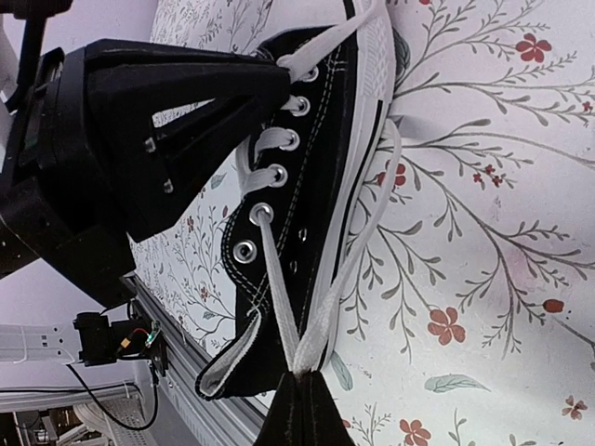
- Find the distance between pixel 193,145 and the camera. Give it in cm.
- 12.0 centimetres
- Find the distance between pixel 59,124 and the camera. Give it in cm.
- 6.4 centimetres
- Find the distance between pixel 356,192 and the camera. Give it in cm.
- 15.4 centimetres
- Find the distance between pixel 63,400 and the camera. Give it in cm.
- 53.7 centimetres
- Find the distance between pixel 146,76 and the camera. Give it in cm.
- 8.3 centimetres
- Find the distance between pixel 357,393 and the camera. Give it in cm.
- 16.0 centimetres
